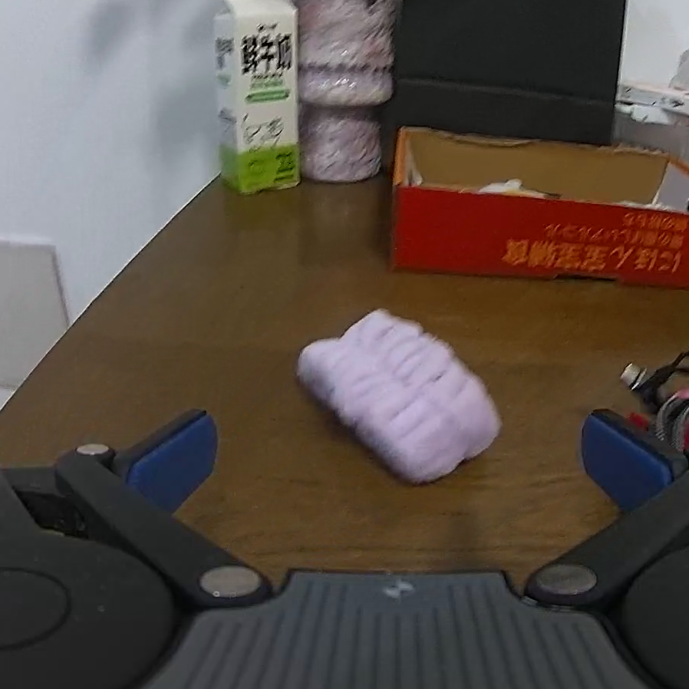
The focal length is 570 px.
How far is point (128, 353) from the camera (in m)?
0.330
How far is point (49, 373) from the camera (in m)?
0.300
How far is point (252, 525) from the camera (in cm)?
22.3
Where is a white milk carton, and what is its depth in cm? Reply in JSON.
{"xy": [255, 27], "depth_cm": 54.1}
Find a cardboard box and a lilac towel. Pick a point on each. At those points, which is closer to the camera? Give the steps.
Cardboard box: at (639, 217), depth ≈ 42.3 cm
Lilac towel: at (387, 380), depth ≈ 25.5 cm
Comparison: 25.5 < 42.3
Answer: lilac towel
